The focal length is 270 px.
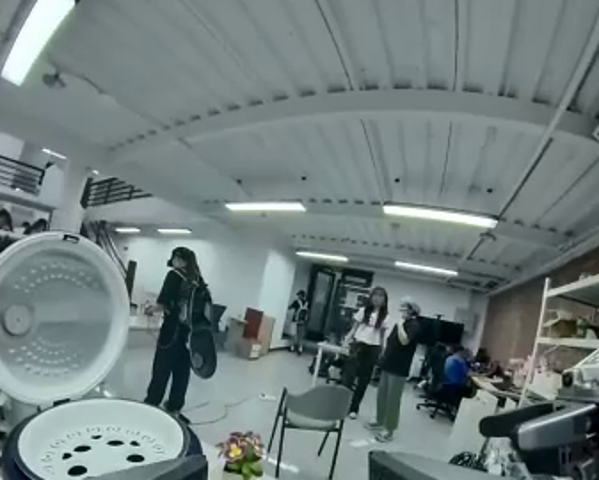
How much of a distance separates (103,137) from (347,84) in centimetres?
301.7

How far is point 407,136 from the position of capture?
256.7 centimetres

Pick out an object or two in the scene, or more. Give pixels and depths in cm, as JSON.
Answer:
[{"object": "cooker", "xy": [89, 443], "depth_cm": 25.1}]

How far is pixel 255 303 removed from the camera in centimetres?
475.2

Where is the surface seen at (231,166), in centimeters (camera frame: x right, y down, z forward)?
(-89.3, -102.5, 371.8)

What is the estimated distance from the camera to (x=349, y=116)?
2.16 meters

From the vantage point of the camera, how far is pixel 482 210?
11.137 ft

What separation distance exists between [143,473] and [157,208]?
5.33 metres

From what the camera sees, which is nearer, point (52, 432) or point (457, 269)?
point (52, 432)

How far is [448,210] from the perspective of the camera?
291.5 cm

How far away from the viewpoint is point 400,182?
3379 millimetres

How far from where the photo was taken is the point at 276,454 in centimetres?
172.0

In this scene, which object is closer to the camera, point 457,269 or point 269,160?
point 269,160

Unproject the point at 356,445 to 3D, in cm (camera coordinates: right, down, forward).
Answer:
(61.7, 200.6, 214.7)

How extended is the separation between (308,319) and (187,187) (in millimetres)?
3126

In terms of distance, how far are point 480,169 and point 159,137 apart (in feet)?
11.49

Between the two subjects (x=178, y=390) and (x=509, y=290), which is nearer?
(x=178, y=390)

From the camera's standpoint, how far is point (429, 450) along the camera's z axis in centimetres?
222.6
